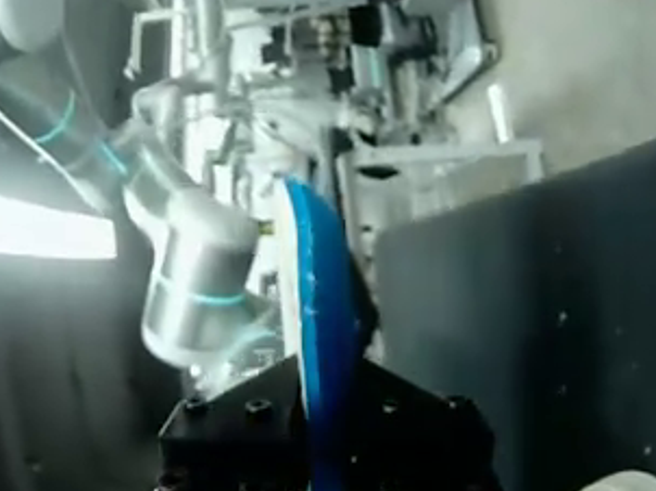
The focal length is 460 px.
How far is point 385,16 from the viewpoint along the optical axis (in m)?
2.096

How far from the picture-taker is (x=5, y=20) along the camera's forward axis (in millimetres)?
335

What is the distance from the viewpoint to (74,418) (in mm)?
3381

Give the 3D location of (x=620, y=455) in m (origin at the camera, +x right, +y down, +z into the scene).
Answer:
(0.132, 0.100, 0.164)

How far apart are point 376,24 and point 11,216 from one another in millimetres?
2183

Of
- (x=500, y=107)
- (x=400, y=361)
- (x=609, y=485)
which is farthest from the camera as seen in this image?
(x=500, y=107)

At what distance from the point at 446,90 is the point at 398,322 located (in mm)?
1722

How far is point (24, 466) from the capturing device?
2.596 m

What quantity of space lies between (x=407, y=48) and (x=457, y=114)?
0.420 meters

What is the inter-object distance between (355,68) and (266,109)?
1.459 m

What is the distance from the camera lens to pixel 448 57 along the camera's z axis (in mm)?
1945

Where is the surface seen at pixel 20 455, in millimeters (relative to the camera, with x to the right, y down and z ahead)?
(-2234, 1619, 2582)

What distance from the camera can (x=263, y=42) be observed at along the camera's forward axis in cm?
361.9

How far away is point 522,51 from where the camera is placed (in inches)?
55.21

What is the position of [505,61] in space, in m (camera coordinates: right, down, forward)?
(0.675, -0.680, 1.548)

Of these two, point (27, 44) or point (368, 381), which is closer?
point (368, 381)

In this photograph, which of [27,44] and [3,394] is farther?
[3,394]

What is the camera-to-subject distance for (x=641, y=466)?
146 mm

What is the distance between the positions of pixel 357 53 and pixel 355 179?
80.61 inches

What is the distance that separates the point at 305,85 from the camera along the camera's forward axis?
3.821 meters

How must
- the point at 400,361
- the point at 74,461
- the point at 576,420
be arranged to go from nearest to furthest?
the point at 576,420
the point at 400,361
the point at 74,461

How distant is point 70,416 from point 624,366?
4183 mm
